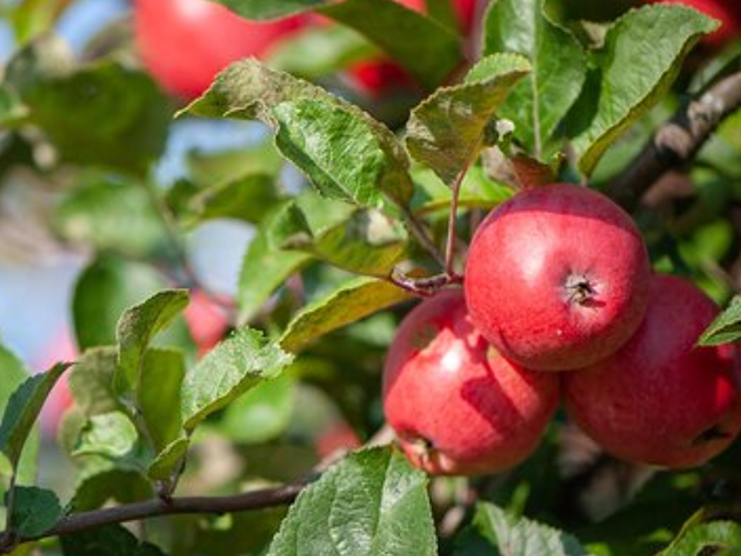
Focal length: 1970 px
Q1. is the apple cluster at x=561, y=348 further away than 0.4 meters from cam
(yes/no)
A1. Yes

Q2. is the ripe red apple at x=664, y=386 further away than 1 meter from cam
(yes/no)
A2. No

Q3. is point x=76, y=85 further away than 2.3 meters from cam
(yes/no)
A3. No

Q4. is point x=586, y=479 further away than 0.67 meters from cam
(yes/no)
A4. Yes

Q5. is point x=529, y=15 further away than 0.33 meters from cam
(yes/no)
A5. Yes

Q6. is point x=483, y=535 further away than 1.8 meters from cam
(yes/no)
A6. No

